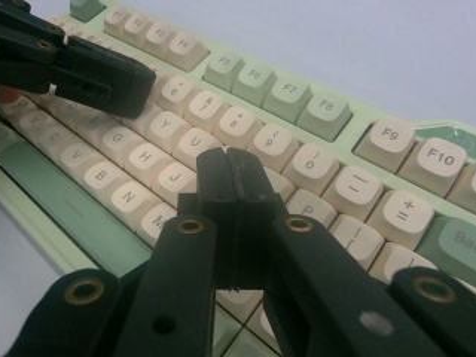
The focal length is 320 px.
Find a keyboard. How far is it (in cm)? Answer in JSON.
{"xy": [406, 185], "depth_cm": 12.6}
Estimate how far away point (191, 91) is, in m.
0.160
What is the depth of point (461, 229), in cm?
10.8
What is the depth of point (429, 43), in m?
0.212
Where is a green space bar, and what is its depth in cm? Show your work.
Location: (109, 241)
Opposite edges: (56, 223), (86, 194)
Size in pixels = √((86 − 56)² + (223 − 194)²) = 42 px
True size ≈ 1.8 cm
Distance = focal length × true size ÷ size in pixels = 320 × 1.8 ÷ 42 = 13.7 cm
